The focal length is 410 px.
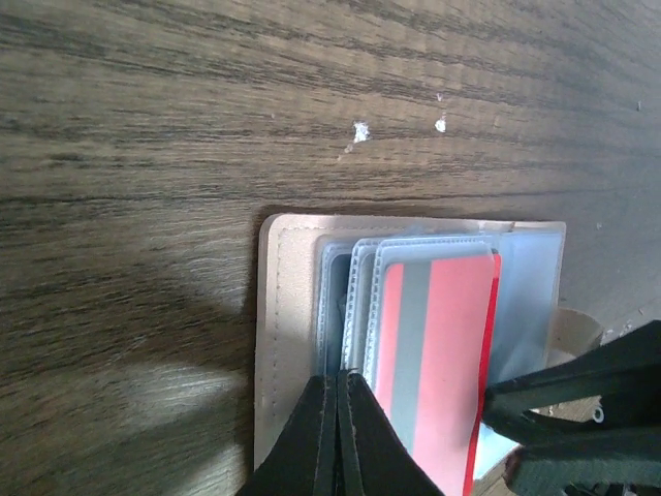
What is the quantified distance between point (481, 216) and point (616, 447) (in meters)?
0.079

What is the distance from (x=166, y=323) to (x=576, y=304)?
0.223 metres

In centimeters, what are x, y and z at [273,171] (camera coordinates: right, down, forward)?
(-1.3, -1.7, 8.7)

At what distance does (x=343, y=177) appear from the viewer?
0.100 metres

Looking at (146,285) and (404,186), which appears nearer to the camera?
(146,285)

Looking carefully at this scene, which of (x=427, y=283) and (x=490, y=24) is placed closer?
(x=427, y=283)

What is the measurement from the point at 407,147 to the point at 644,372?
113 millimetres

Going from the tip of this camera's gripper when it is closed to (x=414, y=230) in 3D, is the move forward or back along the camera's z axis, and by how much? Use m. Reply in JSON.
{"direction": "forward", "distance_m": 0.025}

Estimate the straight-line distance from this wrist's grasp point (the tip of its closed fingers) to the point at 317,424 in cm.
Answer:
2.8

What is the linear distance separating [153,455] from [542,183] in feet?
0.556

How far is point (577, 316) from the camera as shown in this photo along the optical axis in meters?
0.181

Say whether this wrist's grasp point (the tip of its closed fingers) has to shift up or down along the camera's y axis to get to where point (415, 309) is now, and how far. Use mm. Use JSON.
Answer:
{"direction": "up", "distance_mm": 20}

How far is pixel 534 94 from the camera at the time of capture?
15.3 cm

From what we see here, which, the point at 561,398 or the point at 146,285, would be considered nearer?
the point at 146,285

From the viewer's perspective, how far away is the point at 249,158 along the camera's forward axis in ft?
0.272

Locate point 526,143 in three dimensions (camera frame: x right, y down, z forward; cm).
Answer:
(7.4, -4.2, 15.6)

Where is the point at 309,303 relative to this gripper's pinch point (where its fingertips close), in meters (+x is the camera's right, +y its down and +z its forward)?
(-0.007, -0.023, -0.001)

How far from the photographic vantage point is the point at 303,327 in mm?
94

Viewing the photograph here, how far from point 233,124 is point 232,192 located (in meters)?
0.013

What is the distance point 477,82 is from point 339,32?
5.9 cm

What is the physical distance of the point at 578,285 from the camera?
22.0 centimetres

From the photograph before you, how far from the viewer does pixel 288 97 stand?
0.086 meters

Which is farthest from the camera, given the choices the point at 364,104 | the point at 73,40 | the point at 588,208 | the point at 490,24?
the point at 588,208

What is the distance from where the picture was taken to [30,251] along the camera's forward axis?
0.203 ft

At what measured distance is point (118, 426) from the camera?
0.075 metres

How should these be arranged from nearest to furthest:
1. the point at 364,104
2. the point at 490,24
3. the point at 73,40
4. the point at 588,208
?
the point at 73,40
the point at 364,104
the point at 490,24
the point at 588,208

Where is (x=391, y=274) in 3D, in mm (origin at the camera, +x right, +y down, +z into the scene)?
(14, 5, 97)
